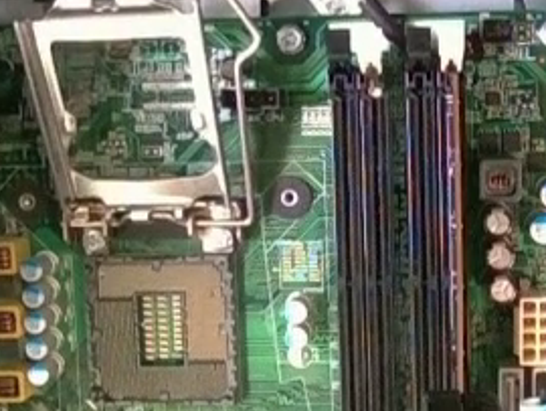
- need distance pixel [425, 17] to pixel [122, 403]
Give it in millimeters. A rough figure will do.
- 138 mm.
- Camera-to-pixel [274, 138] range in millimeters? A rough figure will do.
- 224 mm.
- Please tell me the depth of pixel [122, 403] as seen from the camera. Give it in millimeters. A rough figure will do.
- 239 mm.
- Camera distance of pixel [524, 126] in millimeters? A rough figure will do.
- 210 mm.
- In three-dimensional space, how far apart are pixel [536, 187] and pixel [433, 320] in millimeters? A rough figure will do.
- 46 mm.
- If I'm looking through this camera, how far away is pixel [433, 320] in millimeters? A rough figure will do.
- 215 mm.
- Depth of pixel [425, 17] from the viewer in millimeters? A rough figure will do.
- 211 mm.
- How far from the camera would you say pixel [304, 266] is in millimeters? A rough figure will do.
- 227 mm.
